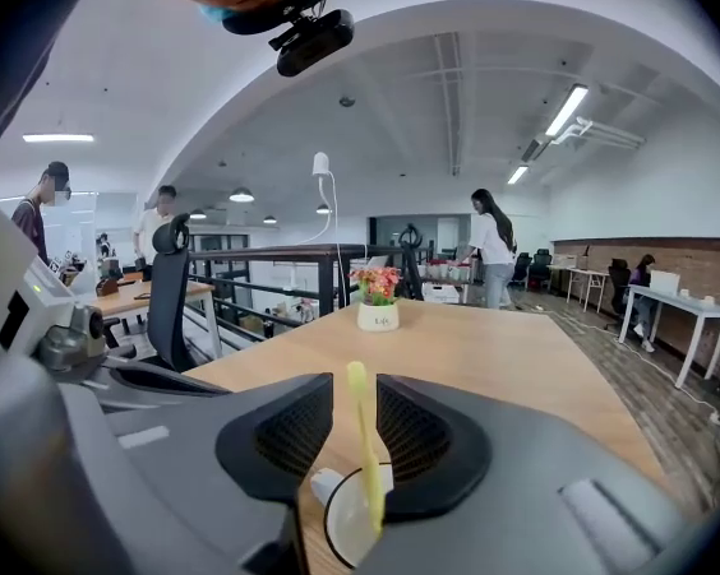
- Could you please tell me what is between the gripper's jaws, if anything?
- A thin yellow object resembling a toothbrush.
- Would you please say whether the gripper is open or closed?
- Partly open, with a narrow gap.
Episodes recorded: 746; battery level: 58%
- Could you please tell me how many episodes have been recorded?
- 746 episodes have been recorded.
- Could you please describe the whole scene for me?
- This is a bright, open office with white walls, ceiling lights and several desks and chairs. A wooden table in front of the gripper has a small pot of flowers and a white cup with a dark rim on it. A few people are standing or sitting around the room in the background.
- What's the distance from my viewpoint to point column 333, row 367 (m)?
- 0.38 metres
- What depth would a depth sensor at the camera report for the flowerpot at column 379, row 314 (m)?
- 0.53 metres
- Estimate the camera's range to point column 425, row 277. (Unit: m)
- 1.70 metres
- how far is it point column 340, row 378 to the flowerpot at column 379, row 314
(Unit: m)
- 0.23 metres
